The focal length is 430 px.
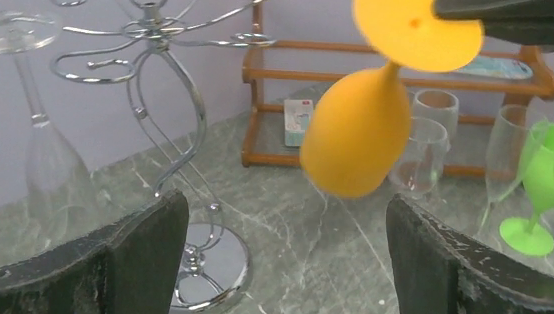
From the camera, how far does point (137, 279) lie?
0.107 m

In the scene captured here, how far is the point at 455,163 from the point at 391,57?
1.915 ft

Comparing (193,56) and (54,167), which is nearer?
(54,167)

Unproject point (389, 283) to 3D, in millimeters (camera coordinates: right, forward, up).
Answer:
(144, 543, -161)

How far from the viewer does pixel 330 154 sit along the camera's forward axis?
0.334 meters

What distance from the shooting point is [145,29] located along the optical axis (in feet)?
1.219

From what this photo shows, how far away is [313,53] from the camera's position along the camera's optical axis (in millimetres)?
766

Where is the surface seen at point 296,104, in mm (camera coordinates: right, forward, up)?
(38, 805, 98)

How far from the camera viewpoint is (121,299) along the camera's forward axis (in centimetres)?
9.8

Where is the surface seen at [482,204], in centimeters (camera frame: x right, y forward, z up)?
(32.2, 65.6, -7.4)

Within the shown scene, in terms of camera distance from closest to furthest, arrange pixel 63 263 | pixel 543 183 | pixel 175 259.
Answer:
pixel 63 263 → pixel 175 259 → pixel 543 183

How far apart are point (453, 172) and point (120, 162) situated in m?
0.564

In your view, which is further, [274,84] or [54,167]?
[274,84]

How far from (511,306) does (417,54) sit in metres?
0.184

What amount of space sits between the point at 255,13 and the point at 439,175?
40.2cm

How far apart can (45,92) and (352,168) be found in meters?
0.511

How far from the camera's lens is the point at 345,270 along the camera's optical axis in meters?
0.560

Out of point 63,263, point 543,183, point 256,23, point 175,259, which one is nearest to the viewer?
point 63,263

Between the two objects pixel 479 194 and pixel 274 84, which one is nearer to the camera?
pixel 479 194

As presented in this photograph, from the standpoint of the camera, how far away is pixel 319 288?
538 millimetres

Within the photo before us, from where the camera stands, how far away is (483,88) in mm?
651

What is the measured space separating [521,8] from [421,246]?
0.194m

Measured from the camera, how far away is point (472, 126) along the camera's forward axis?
0.825 metres
